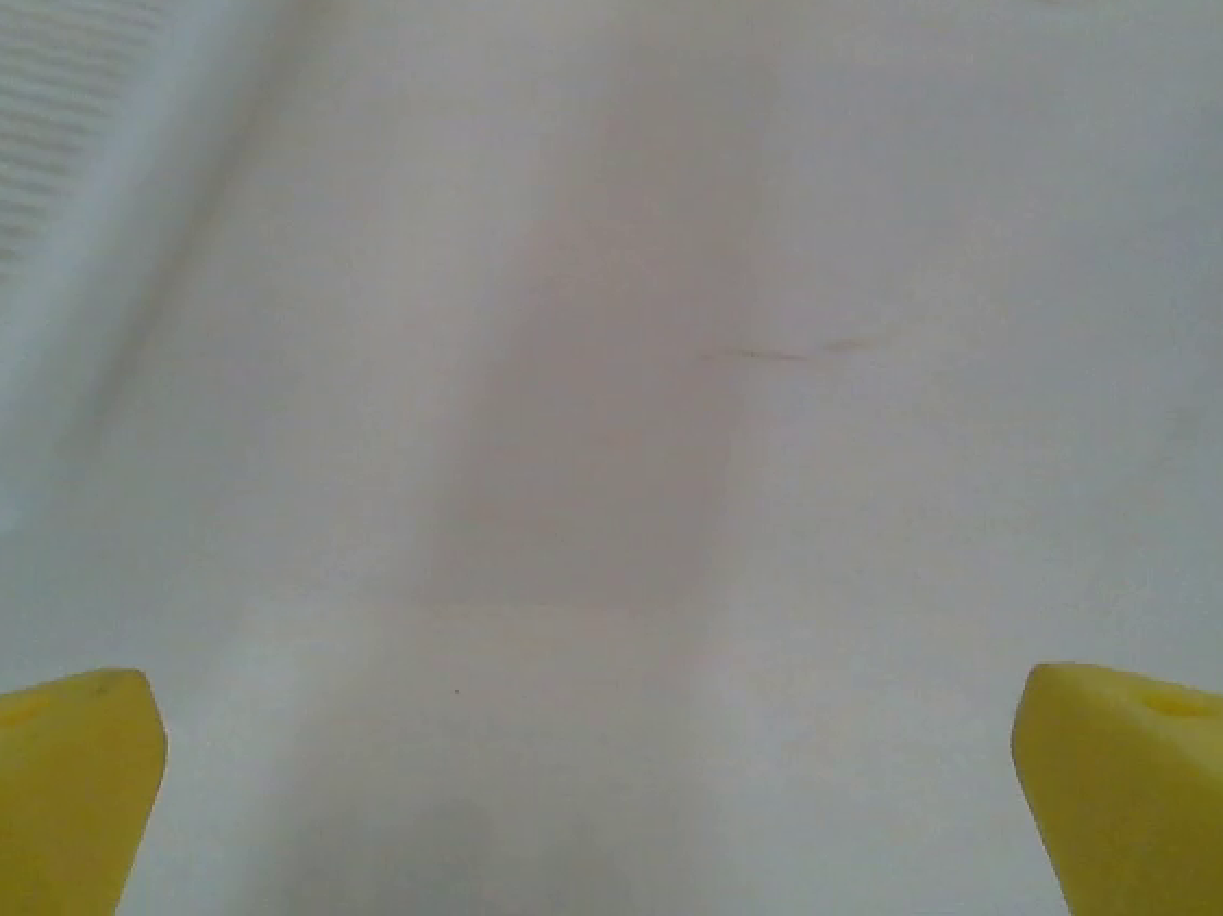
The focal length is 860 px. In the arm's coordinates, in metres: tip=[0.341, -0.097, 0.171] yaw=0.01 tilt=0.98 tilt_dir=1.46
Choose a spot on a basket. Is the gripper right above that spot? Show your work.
Basket: pixel (7, 177)
Where the gripper would land: (488, 809)
Offset right in the image ≈ -0.173 m
Offset up in the image ≈ 0.193 m
Image right, in the arm's axes = (cos(yaw), sin(yaw)) = (cos(0.01), sin(0.01)) = (1.000, 0.010)
Image up, in the arm's axes = (-sin(yaw), cos(yaw)) = (-0.010, 1.000)
Move = offset right × image right + offset up × image up = -0.173 × (1.000, 0.010) + 0.193 × (-0.010, 1.000) = (-0.175, 0.191) m
Target = tip + move = (0.341, -0.097) + (-0.175, 0.191) = (0.166, 0.094) m
Distance to move = √((-0.175)² + 0.191²) = 0.259 m
Lined up (within 0.02 m)? 0.259 ≥ 0.02, so no
